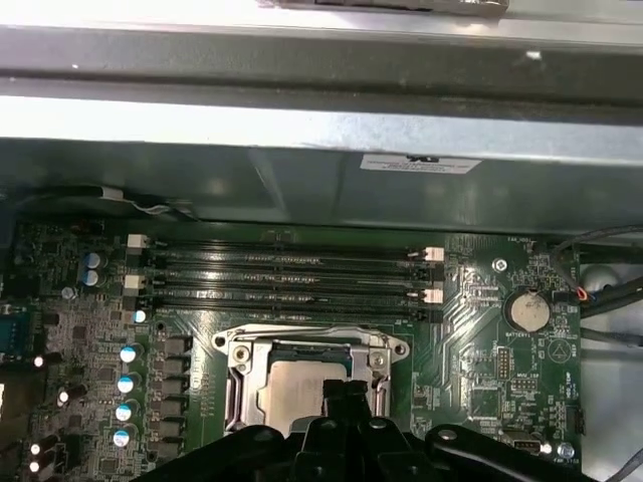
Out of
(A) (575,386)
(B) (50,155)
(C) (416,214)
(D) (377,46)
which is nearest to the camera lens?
(D) (377,46)

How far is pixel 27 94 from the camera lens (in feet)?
0.214

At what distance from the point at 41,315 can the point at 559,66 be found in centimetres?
24.4

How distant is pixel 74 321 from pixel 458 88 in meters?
0.219

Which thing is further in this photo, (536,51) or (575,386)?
(575,386)

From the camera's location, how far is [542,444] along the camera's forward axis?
19.3 cm

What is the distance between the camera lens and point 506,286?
21.1cm

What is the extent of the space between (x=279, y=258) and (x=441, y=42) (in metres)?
0.157

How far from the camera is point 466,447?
10.2 cm

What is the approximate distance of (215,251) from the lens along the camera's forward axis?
21.1 centimetres

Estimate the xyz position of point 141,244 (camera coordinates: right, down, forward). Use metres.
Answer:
(-0.087, 0.000, 0.195)

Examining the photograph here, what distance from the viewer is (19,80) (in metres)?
0.065

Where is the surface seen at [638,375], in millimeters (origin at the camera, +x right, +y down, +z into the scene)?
(179, 73, 221)

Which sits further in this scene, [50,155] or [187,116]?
[50,155]

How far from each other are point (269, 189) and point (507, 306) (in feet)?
0.465

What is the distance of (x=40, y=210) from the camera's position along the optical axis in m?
0.185

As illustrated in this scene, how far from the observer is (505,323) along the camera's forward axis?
0.210m

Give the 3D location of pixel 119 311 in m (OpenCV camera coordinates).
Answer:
(-0.105, 0.035, 0.208)

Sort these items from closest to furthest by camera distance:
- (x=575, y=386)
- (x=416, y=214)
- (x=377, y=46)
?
(x=377, y=46) < (x=416, y=214) < (x=575, y=386)

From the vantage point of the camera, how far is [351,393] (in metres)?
0.140

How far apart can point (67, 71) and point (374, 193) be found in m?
0.100

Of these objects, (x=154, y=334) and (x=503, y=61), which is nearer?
(x=503, y=61)

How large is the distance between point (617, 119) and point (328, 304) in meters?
0.159
